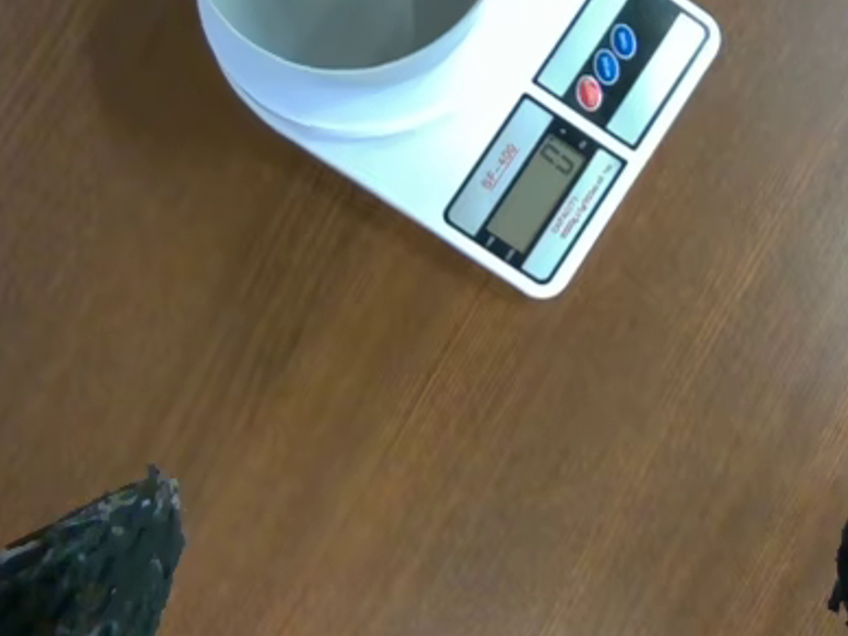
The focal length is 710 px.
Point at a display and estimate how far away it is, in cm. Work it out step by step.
Position in the image: (516, 221)
Edges: (504, 242), (568, 145)
Size in the image = sqrt((568 - 504)**2 + (242 - 145)**2) = 116 px
True size ~ 5.2 cm
Depth = focal length * true size / size in the image = 710 * 5.2 / 116 = 31.8 cm
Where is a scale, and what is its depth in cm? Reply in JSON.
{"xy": [547, 106], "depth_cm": 31.7}
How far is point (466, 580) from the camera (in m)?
0.315
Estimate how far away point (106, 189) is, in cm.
33.9
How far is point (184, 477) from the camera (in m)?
0.323
